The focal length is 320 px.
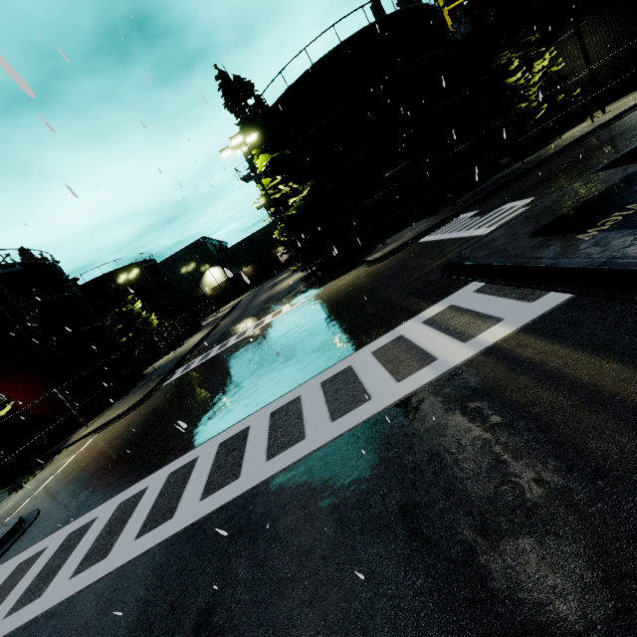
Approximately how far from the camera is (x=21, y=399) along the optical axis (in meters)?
20.3

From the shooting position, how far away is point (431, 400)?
484 centimetres

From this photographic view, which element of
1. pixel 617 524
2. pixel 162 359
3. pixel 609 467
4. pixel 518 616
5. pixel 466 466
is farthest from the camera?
pixel 162 359

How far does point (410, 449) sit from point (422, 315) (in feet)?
14.4

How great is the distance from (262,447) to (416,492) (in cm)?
360

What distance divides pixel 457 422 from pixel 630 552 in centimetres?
199

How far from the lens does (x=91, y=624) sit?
4.47 metres

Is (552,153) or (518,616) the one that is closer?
(518,616)

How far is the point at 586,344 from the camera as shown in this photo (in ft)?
13.7

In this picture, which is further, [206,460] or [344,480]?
[206,460]

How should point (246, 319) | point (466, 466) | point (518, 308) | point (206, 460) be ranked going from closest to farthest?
point (466, 466), point (518, 308), point (206, 460), point (246, 319)

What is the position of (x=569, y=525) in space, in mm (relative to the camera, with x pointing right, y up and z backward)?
(2019, -1659, -2559)

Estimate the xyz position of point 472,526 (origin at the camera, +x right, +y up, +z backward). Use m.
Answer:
(1.42, -1.92, -2.95)

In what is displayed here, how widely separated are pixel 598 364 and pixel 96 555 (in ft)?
29.0

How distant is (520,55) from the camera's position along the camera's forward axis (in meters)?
24.2

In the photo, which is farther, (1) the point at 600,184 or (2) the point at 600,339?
(1) the point at 600,184

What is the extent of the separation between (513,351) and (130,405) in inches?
758

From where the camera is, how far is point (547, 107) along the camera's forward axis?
78.0ft

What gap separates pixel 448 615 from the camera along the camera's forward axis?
2461 millimetres

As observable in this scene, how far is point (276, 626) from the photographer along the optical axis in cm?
309

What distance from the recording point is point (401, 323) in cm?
816

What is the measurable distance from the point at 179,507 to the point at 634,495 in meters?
6.56

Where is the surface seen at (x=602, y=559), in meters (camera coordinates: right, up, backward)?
(2.03, -1.73, -2.28)
